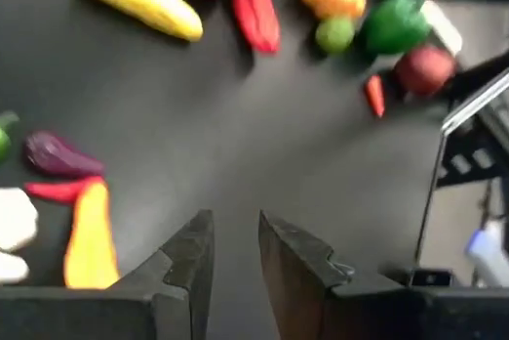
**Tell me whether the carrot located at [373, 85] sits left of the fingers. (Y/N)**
N.

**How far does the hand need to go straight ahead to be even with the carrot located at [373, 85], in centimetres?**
37.7

